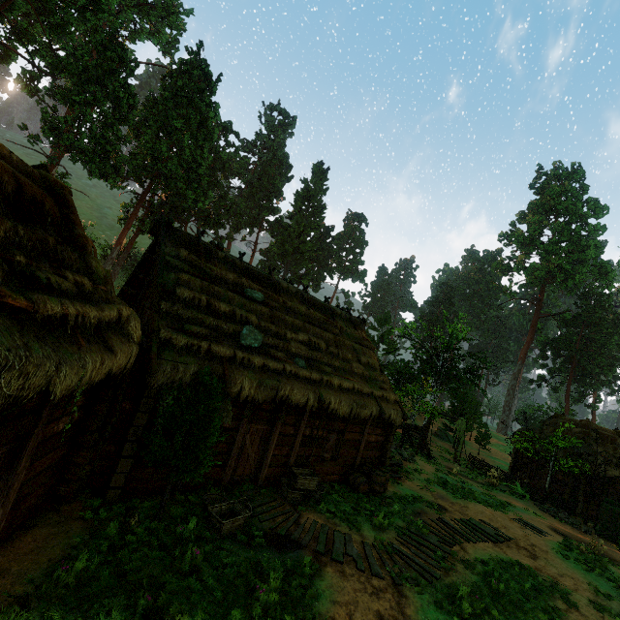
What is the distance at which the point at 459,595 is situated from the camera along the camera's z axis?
7.80m

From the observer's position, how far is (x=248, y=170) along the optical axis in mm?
61812

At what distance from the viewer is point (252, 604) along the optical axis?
5.88 meters

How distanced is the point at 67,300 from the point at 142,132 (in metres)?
37.9

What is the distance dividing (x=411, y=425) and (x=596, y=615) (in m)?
12.5

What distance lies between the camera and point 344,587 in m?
7.11

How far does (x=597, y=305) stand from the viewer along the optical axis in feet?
179

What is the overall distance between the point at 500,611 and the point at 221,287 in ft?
41.2

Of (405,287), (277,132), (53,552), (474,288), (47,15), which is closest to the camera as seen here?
(53,552)

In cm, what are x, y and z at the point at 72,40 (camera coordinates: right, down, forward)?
(-1956, -2219, 2550)

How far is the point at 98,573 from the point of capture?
5.48 meters

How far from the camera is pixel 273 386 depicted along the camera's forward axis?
10.0 m

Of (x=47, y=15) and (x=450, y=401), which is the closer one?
(x=47, y=15)

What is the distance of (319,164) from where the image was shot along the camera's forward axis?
55938 mm

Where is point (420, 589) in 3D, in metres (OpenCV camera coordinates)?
(2.80, 7.06, 7.84)

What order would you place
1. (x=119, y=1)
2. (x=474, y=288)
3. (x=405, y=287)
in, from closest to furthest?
(x=119, y=1) → (x=474, y=288) → (x=405, y=287)

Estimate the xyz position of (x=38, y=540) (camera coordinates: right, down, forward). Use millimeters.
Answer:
(-5071, 4294, 5785)

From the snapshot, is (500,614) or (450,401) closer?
(500,614)

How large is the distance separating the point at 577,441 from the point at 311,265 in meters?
45.1

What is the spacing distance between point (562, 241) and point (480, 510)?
57120mm

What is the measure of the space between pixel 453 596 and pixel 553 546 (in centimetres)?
906

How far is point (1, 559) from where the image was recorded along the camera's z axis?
17.0ft

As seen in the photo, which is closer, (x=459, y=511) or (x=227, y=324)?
(x=227, y=324)
